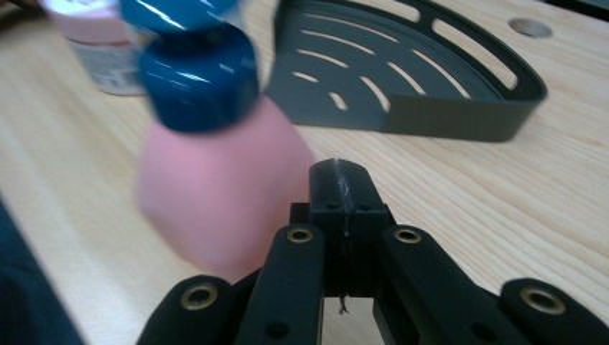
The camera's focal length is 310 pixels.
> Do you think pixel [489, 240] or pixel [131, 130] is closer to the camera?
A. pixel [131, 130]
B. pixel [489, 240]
B
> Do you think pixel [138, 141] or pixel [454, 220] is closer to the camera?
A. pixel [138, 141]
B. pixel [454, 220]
B
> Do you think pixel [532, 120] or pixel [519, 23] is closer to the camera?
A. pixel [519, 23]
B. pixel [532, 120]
B
